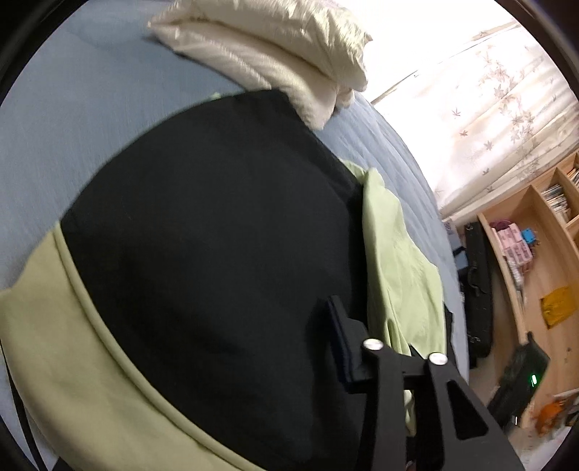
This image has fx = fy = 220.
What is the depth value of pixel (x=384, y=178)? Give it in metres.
Estimated at 0.422 metres.

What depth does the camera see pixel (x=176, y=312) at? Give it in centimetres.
That's 7.6 centimetres.

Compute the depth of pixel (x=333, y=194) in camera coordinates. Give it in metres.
Close to 0.193 metres.

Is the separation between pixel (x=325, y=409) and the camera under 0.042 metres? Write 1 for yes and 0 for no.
0

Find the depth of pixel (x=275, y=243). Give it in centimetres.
About 12.5 centimetres.

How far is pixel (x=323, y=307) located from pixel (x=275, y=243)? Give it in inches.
approx 1.8 inches

